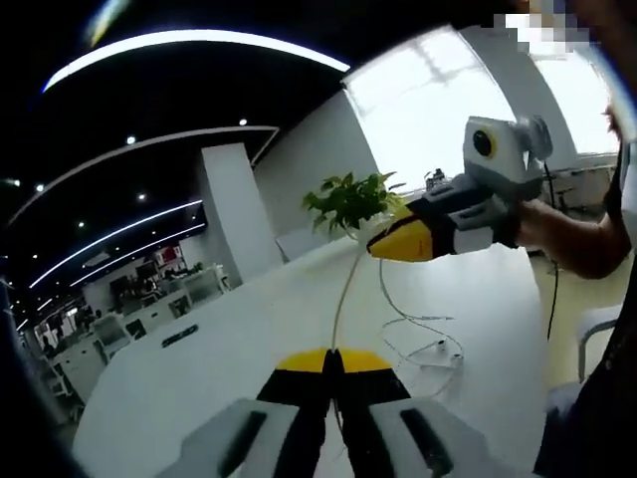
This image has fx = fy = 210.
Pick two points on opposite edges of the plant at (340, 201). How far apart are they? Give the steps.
Physical size ≈ 43.4 cm
Edge pixels: (304, 207), (396, 194)
Size in the image = sqrt((396 - 304)^2 + (207 - 194)^2) = 93 px
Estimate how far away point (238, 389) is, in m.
0.234
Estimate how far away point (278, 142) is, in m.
3.210
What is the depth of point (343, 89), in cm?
214.0
